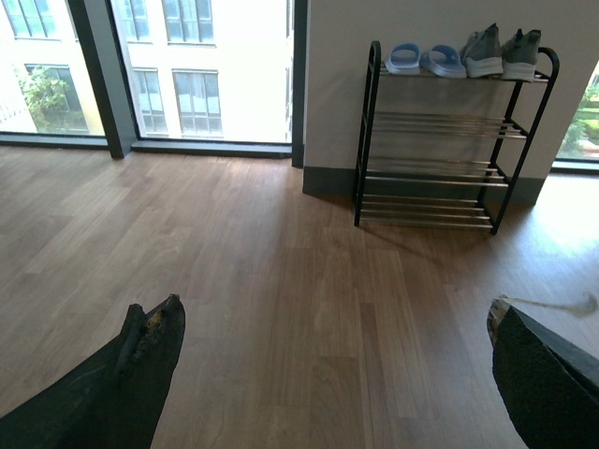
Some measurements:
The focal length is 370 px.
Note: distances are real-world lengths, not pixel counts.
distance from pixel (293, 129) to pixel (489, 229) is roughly 859 millimetres
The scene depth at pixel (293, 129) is 1591 millimetres.
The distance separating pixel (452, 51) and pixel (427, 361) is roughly 884 millimetres.
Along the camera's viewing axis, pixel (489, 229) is 1256 millimetres out.
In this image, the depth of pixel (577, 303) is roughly 946 millimetres.
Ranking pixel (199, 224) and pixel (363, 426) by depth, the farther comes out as pixel (199, 224).
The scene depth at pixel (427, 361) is 783 millimetres.
